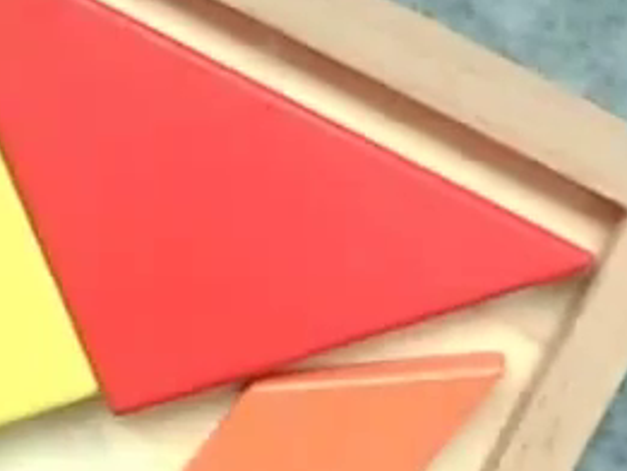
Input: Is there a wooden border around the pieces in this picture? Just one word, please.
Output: Yes
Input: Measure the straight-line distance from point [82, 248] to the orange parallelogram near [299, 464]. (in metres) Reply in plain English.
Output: roughly 0.040 meters
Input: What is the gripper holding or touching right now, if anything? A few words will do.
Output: Can't tell, no gripper in view
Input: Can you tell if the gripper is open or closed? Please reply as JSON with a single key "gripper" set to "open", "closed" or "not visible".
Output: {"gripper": "not visible"}
